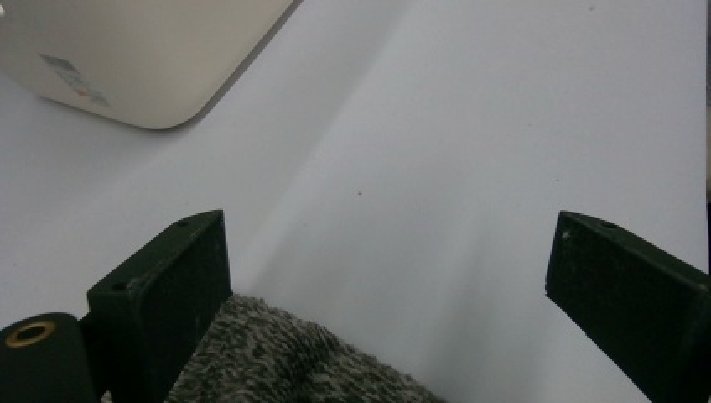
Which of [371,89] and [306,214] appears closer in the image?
[306,214]

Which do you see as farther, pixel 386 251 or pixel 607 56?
pixel 607 56

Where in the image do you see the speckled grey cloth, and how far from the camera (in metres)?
(285, 360), 0.141 metres

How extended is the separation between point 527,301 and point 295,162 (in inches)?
5.71

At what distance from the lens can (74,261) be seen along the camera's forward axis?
203 millimetres

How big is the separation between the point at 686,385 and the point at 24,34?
0.937ft

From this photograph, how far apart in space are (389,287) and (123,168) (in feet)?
0.618

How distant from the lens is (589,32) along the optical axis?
0.815ft

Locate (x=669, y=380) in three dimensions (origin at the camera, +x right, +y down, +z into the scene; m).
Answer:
(0.056, 0.032, 0.064)

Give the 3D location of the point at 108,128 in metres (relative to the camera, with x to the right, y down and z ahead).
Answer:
(-0.175, -0.052, 0.255)

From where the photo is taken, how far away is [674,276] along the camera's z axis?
6.3 cm

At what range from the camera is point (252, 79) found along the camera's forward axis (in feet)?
0.866

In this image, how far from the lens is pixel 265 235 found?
19.7cm

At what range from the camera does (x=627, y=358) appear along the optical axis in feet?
0.240

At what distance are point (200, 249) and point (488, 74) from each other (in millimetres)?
221

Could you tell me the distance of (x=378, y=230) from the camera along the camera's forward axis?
0.191 metres

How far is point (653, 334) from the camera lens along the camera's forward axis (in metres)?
0.067

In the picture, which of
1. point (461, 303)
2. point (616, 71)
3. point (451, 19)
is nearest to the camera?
point (461, 303)
